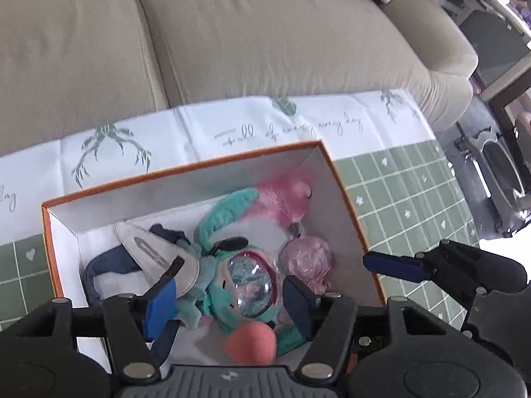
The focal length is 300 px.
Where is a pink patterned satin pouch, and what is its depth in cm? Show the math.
Pixel: (305, 262)
Endpoints: (284, 245), (329, 272)
Span in the image = sqrt((329 - 284)^2 + (272 - 245)^2) = 52 px
Physical span: about 6.1 cm
Depth = focal length * physical span / span in the image = 300 * 6.1 / 52 = 35.2 cm
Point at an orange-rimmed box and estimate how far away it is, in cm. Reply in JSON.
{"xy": [50, 242], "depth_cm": 22.8}
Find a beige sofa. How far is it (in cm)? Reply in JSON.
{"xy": [65, 41], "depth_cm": 41.5}
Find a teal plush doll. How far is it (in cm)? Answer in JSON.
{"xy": [240, 285], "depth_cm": 32.5}
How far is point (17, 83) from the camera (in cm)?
37.3
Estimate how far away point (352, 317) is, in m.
0.079
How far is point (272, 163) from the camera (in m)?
0.324
